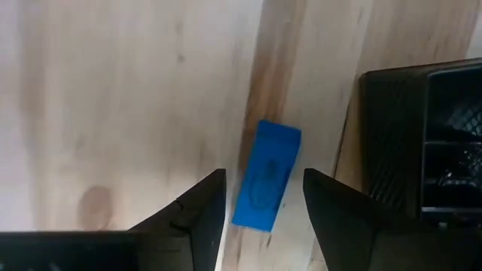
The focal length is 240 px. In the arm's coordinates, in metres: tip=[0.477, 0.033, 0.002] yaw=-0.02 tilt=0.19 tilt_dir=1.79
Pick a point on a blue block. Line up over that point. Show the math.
Blue block: pixel (265, 175)
Spot straight below the gripper: (268, 177)
Error right in the image ≈ -0.002 m
Error up in the image ≈ 0.002 m
Image right, in the arm's axes = (cos(yaw), sin(yaw)) = (cos(-0.02), sin(-0.02)) = (1.000, -0.020)
Image up, in the arm's axes = (-sin(yaw), cos(yaw)) = (0.020, 1.000)
Move = error right * image right + error up * image up = -0.002 * (1.000, -0.020) + 0.002 * (0.020, 1.000) = (-0.002, 0.002) m
New position = tip + move = (0.477, 0.033) + (-0.002, 0.002) = (0.475, 0.035) m
Distance to move = sqrt((-0.002)^2 + 0.002^2) = 0.003 m
Lined up already (within 0.02 m)? 0.003 < 0.02, so yes
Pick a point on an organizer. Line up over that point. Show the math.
Organizer: pixel (422, 143)
Spot straight below the gripper: (268, 177)
Error right in the image ≈ 0.044 m
Error up in the image ≈ 0.023 m
Image right, in the arm's axes = (cos(yaw), sin(yaw)) = (cos(-0.02), sin(-0.02)) = (1.000, -0.020)
Image up, in the arm's axes = (-sin(yaw), cos(yaw)) = (0.020, 1.000)
Move = error right * image right + error up * image up = 0.044 * (1.000, -0.020) + 0.023 * (0.020, 1.000) = (0.044, 0.022) m
New position = tip + move = (0.477, 0.033) + (0.044, 0.022) = (0.521, 0.055) m
Distance to move = sqrt(0.044^2 + 0.022^2) = 0.049 m
Lined up already (within 0.02 m)? 0.049 >= 0.02, so no
